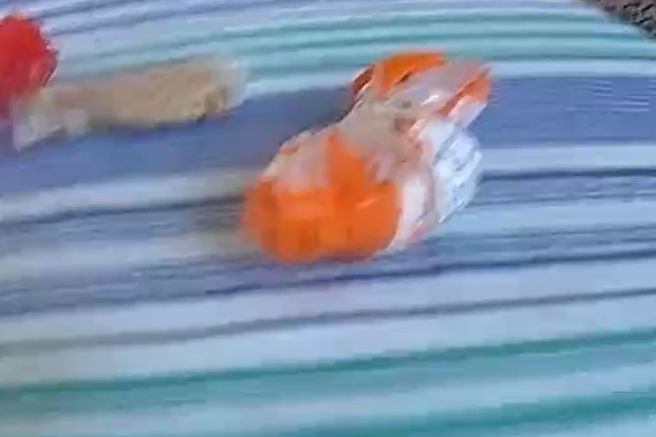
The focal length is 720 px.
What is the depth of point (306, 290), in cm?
19.8
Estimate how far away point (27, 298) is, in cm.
20.3
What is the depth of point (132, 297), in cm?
20.0
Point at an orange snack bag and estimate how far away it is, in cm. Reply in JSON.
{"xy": [370, 184], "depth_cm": 18.0}
